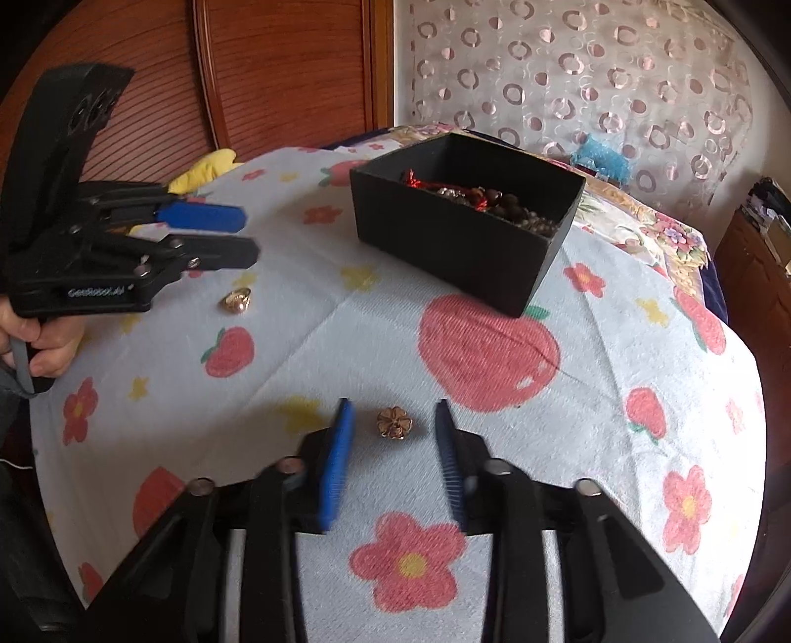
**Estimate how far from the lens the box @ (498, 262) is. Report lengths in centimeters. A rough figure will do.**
15

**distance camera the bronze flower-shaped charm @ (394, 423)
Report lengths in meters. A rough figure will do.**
0.13

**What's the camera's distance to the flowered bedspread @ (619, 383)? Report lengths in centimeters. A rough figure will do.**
14

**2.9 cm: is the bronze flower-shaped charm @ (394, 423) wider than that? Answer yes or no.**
no

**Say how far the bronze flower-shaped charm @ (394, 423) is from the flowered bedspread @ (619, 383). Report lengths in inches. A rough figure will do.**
5

